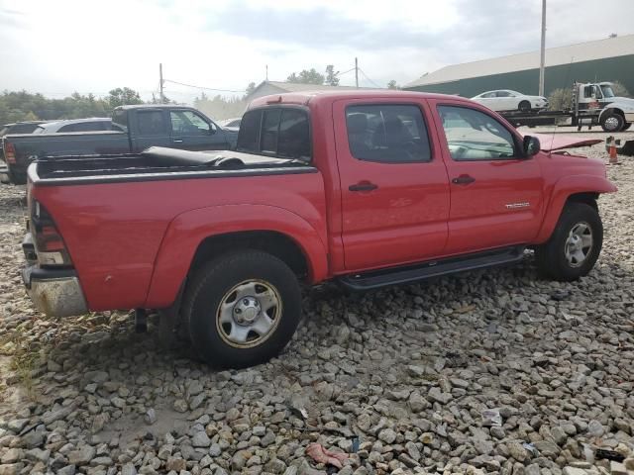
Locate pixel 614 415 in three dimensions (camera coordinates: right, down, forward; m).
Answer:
(1.71, 1.02, 2.97)

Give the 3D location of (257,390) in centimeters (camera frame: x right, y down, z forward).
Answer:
(-38, 97, 326)

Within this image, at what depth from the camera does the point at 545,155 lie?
473 cm

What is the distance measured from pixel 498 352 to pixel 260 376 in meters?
1.74

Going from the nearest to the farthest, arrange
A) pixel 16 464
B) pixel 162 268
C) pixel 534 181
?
pixel 16 464 → pixel 162 268 → pixel 534 181

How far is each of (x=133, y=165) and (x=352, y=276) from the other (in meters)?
2.07

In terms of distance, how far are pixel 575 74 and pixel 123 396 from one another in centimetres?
4347

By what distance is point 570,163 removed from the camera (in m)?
4.84

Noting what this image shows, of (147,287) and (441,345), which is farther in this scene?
(441,345)

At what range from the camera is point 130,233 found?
2.99 meters

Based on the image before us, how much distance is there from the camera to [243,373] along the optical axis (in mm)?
3426

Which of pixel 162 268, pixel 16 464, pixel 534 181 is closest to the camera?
pixel 16 464

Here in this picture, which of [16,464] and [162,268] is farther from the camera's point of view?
[162,268]

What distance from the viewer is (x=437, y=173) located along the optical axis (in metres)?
4.06

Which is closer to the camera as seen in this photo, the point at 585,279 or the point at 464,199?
the point at 464,199

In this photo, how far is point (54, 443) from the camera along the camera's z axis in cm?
276

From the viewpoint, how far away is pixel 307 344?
12.8 feet

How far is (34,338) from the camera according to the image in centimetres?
393

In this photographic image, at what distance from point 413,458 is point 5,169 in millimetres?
9066

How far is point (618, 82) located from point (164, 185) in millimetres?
41379

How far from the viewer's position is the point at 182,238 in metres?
3.11

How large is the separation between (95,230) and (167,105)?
7.89 m

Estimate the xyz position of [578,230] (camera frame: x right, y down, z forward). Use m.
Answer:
(2.56, -0.07, 5.07)
